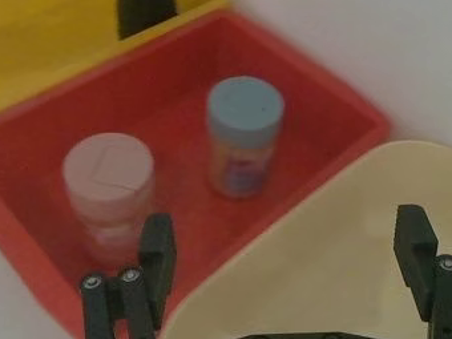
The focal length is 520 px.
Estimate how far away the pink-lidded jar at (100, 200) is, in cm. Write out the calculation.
True span ≈ 4.4 cm
Endpoints: (69, 200), (150, 200)
Span in pixels = 150 - 69 = 81 px
Depth = focal length × true span / span in pixels = 520 × 4.4 / 81 = 28.2 cm
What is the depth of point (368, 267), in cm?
35.7
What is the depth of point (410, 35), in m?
0.34
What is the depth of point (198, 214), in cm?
37.2
